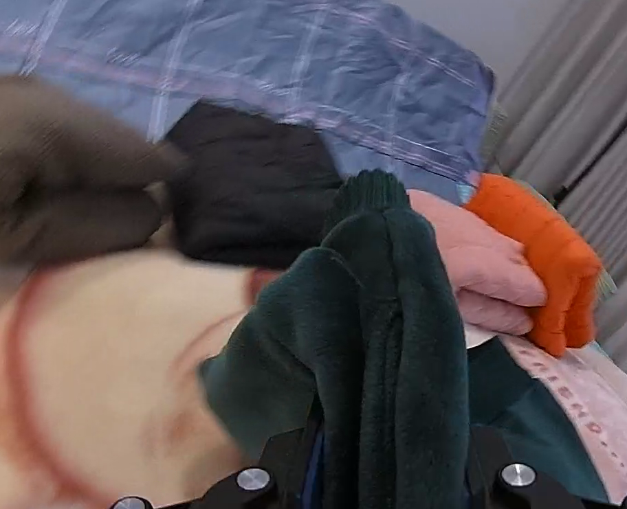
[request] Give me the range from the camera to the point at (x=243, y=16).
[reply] About 0.894 m.
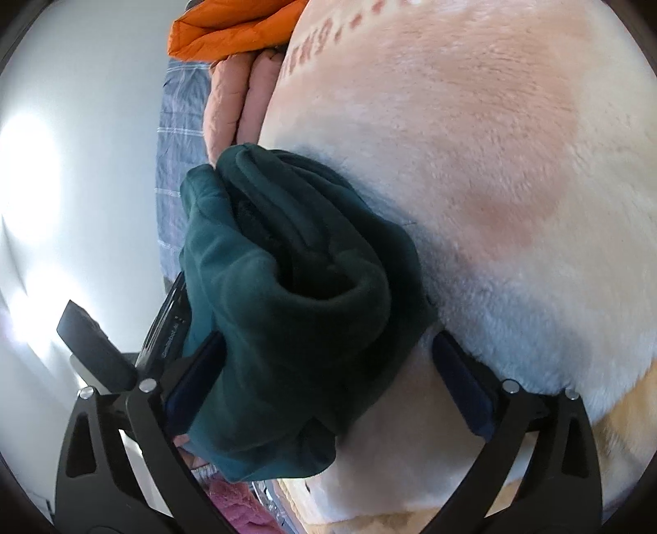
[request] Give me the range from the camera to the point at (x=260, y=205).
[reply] About 0.116 m.
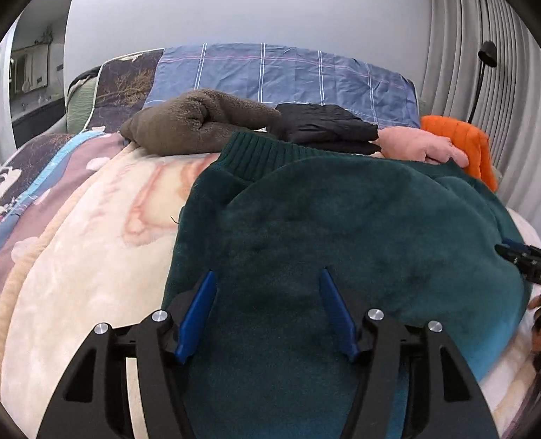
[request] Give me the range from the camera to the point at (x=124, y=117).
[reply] About 0.829 m.
